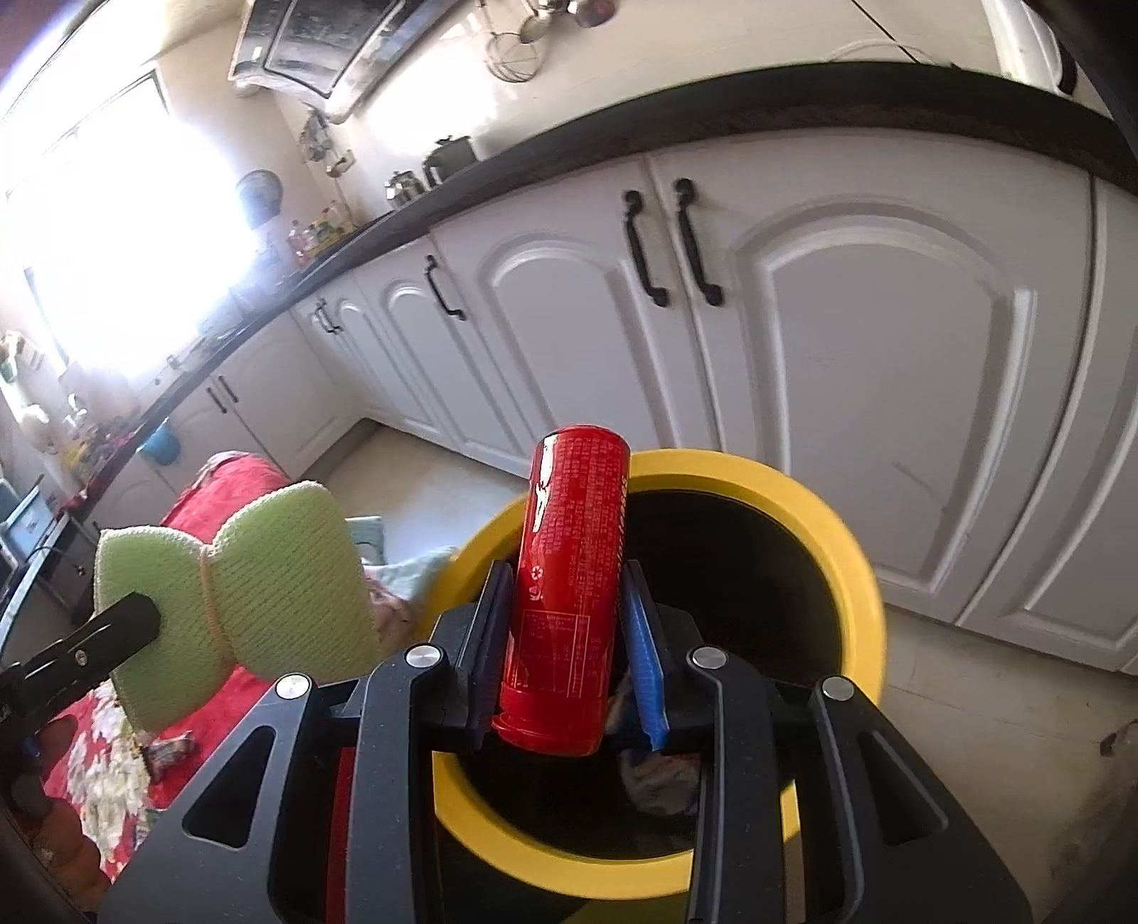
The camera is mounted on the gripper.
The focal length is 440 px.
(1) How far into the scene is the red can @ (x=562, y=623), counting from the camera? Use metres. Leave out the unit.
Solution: 0.104
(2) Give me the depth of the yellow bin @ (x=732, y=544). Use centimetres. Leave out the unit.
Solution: 28.4
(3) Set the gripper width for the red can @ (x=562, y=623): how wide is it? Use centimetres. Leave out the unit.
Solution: 2.7
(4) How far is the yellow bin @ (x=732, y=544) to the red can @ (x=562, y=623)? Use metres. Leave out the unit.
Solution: 0.215
